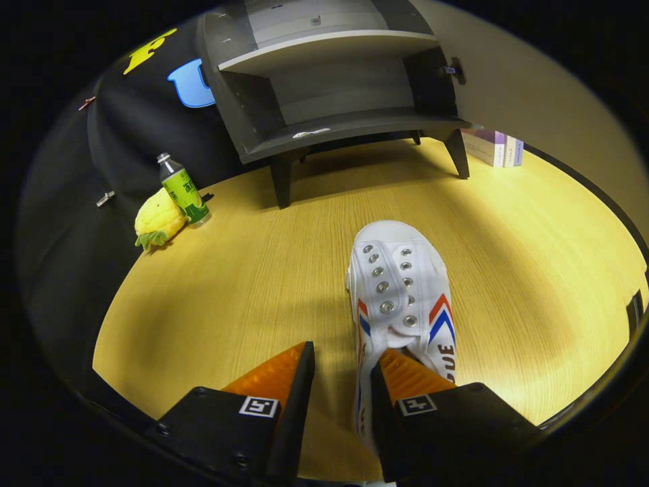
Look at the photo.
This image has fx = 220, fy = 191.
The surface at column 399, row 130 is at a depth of 27.0 cm.
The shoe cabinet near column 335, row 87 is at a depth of 42.0 cm.
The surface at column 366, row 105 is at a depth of 45.0 cm.
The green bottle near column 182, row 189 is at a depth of 41.3 cm.
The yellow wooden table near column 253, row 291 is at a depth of 26.3 cm.
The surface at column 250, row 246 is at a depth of 33.9 cm.
